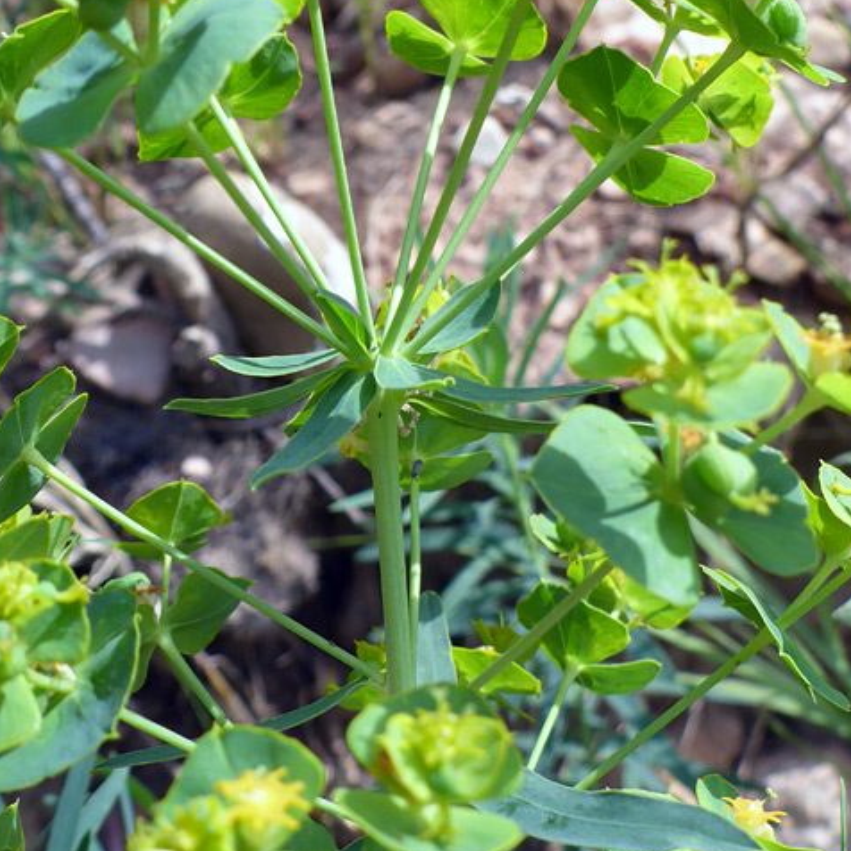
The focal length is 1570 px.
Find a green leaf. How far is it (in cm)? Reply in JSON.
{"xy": [617, 819], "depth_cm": 14.0}
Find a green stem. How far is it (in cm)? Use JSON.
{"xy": [329, 84], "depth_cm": 15.5}
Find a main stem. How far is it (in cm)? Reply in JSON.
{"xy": [390, 542], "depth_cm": 15.5}
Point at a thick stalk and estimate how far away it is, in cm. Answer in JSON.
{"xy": [583, 192], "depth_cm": 15.4}
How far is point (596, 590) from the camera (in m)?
0.171
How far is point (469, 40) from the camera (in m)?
0.171
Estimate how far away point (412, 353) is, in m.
0.157
